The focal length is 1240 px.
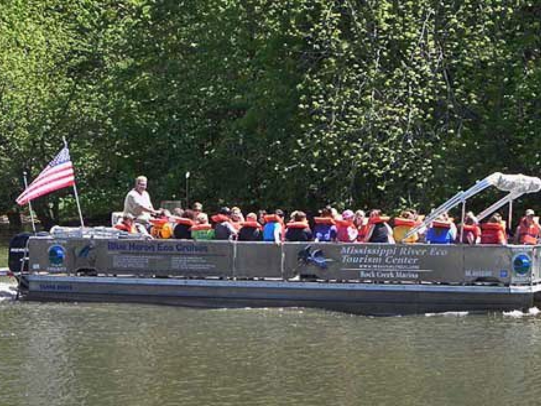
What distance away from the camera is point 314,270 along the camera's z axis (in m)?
21.9

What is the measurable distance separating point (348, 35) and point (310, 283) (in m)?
12.4

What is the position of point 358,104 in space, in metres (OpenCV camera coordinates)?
(2.23, -2.49, 31.25)

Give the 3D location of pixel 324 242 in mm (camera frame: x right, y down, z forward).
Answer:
(952, 701, 21931)

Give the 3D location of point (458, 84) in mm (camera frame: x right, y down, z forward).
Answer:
(4784, -2993, 31452)

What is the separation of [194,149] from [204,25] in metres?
3.95

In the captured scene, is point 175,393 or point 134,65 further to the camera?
point 134,65

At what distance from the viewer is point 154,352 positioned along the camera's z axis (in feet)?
57.1

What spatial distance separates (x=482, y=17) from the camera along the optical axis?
31.1m

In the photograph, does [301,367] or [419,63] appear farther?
[419,63]

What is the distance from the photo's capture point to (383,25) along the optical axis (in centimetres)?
3111

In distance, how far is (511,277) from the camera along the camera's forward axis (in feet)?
69.8

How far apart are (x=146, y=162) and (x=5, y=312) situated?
65.0ft

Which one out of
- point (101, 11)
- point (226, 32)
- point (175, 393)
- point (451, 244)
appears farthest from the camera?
point (101, 11)

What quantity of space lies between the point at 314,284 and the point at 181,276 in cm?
247

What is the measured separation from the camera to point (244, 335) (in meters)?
19.0

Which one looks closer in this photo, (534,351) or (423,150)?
(534,351)

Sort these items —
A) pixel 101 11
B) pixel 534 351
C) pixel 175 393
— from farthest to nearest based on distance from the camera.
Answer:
pixel 101 11
pixel 534 351
pixel 175 393

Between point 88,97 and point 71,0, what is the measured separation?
5378mm

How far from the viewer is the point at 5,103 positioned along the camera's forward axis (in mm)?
42344

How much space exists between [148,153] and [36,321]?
20810 millimetres

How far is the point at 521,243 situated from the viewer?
74.9ft

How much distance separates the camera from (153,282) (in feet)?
73.6
